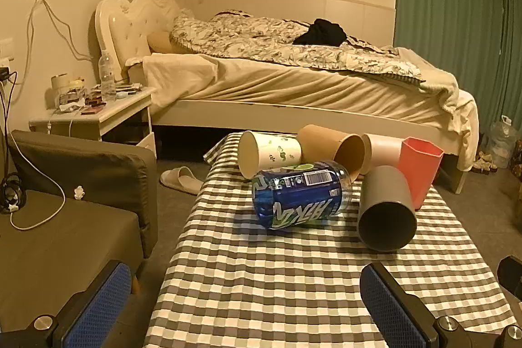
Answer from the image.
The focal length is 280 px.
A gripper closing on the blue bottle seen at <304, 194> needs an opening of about 0.068 m.
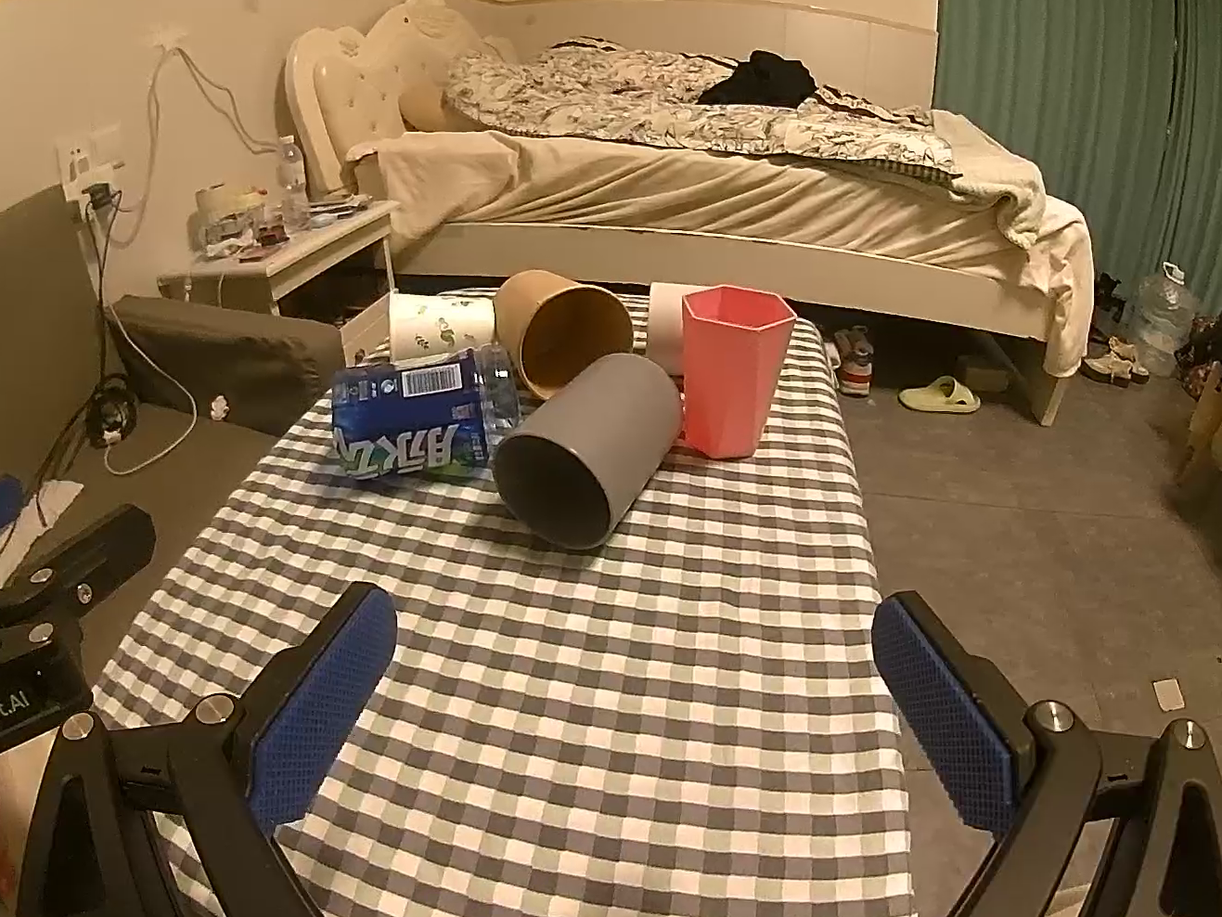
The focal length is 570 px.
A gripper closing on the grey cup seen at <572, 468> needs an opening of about 0.065 m.
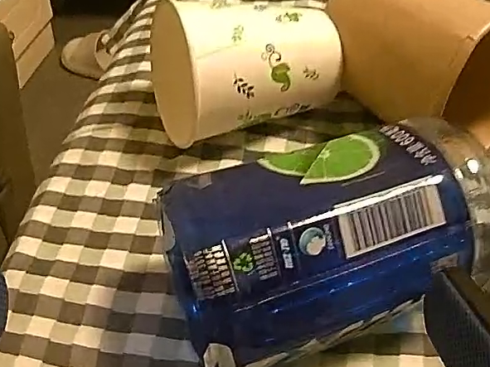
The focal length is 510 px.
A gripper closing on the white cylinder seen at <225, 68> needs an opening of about 0.056 m.
